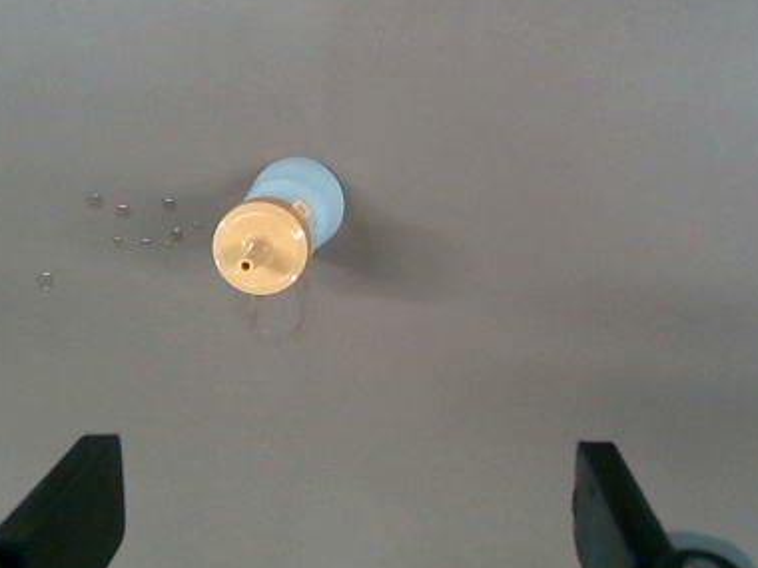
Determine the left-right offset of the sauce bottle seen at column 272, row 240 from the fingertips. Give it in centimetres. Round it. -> Just about 6 cm to the left.
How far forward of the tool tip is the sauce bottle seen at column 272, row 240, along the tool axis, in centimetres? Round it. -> Something like 26 cm.
